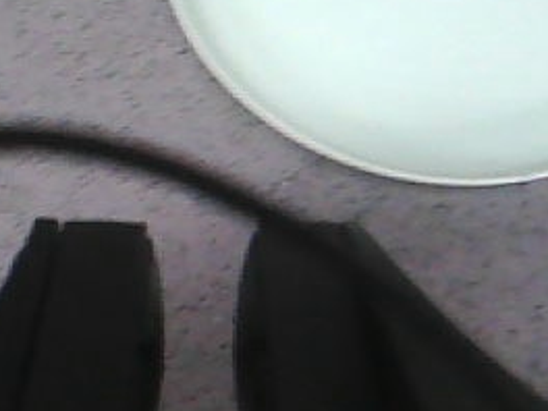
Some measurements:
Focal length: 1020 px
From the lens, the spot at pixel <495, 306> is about 12.1 inches away.
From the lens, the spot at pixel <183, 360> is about 12.0 inches away.
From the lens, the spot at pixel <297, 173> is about 12.5 inches away.
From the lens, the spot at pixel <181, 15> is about 12.3 inches away.
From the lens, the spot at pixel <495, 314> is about 12.0 inches away.
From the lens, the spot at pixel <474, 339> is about 12.0 inches away.
